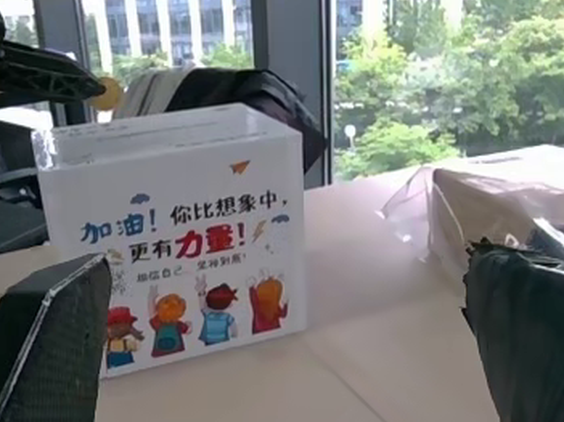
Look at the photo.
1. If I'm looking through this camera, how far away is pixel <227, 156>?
385 millimeters
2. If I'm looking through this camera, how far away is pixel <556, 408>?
77 millimeters
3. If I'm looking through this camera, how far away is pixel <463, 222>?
489 millimeters
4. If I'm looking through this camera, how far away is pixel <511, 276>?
91 millimeters
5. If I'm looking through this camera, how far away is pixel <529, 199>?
442 millimeters
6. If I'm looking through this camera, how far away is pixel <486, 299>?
98 millimeters
